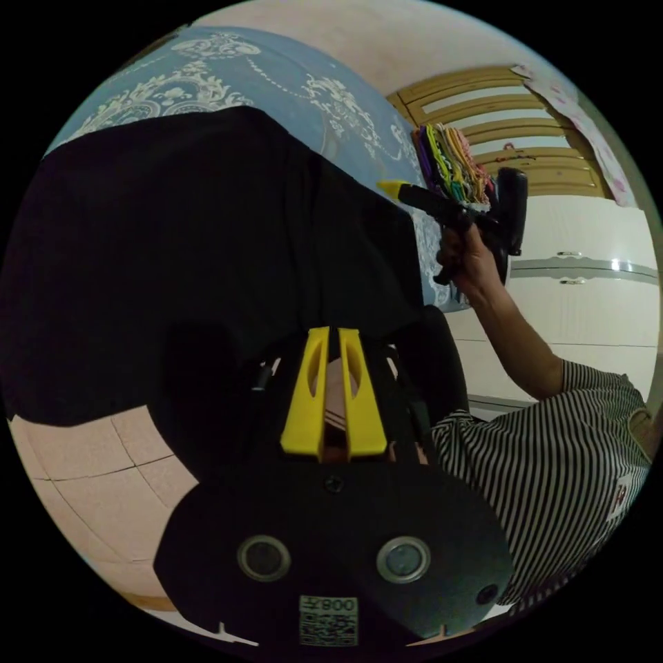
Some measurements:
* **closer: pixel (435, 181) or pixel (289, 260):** pixel (289, 260)
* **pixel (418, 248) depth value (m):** 0.60
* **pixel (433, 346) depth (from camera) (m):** 0.58
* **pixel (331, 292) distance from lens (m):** 0.30
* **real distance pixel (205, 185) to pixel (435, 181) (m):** 1.04
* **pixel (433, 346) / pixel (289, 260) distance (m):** 0.52
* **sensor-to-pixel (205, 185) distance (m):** 0.15
